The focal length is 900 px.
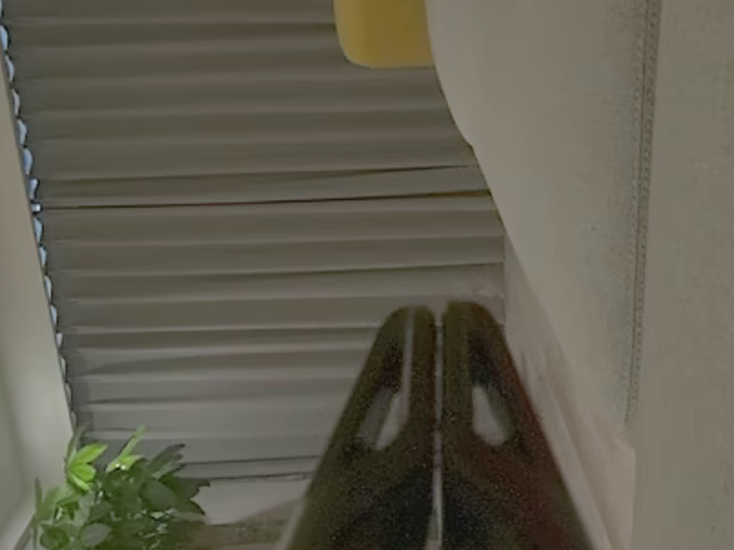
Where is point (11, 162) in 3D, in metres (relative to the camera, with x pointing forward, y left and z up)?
(3.825, 1.466, 0.464)

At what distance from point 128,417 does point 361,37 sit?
222.5 centimetres

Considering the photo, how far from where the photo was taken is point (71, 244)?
400.1cm

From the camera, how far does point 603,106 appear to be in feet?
1.945

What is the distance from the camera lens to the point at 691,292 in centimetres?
32.0

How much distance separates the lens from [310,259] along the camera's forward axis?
400.3 centimetres

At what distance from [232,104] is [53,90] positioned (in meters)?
0.725

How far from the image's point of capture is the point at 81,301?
4.093 m

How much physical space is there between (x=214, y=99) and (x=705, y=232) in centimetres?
362.8

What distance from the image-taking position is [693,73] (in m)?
0.320

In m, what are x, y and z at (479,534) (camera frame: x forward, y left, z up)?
(0.072, -0.009, -0.021)

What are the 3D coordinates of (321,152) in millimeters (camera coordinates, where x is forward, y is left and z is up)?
(3841, 190, 521)

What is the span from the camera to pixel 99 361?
13.748 feet

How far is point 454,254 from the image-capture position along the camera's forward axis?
3966 millimetres

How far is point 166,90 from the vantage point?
12.354 ft
